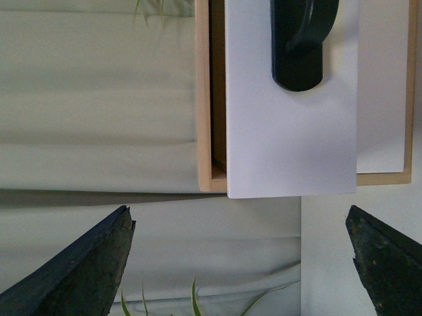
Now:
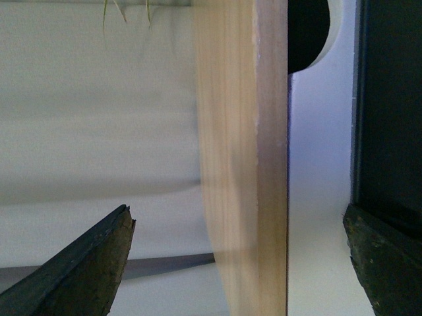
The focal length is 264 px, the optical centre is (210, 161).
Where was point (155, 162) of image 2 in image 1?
[161, 122]
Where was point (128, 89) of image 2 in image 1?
[146, 70]
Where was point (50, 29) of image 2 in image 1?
[98, 29]
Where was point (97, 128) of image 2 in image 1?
[123, 95]
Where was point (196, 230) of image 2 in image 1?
[188, 174]
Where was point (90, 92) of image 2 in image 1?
[120, 71]
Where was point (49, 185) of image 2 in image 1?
[87, 133]
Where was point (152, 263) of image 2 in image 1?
[154, 195]
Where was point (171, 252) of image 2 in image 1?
[169, 189]
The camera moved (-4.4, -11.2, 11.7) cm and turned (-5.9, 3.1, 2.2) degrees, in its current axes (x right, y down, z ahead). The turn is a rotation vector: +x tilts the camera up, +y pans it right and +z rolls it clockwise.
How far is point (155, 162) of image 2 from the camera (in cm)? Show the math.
Same point in image 1: (161, 122)
Lens distortion: small
Corrected for the turn = (161, 122) rotated by (5.9, -3.1, -2.2) degrees = (143, 95)
Disparity in y = 95 - 162 = -67 px
Pixels from centre = 95 - 161 = -66 px
Depth = (focal length × move down - pixels from centre × move ahead) / disparity = (264 × (-11.2) - (-66) × 11.7) / (-67) = (-2956.8 - (-772.2)) / (-67) = -2184.6 / (-67) = 32.6 cm
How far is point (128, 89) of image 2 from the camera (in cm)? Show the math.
Same point in image 1: (146, 70)
Lens distortion: small
Corrected for the turn = (146, 70) rotated by (5.9, -3.1, -2.2) degrees = (123, 40)
Disparity in y = 40 - 89 = -49 px
Pixels from centre = 40 - 161 = -121 px
Depth = (focal length × move down - pixels from centre × move ahead) / disparity = (264 × (-11.2) - (-121) × 11.7) / (-49) = (-2956.8 - (-1415.7)) / (-49) = -1541.1 / (-49) = 31.5 cm
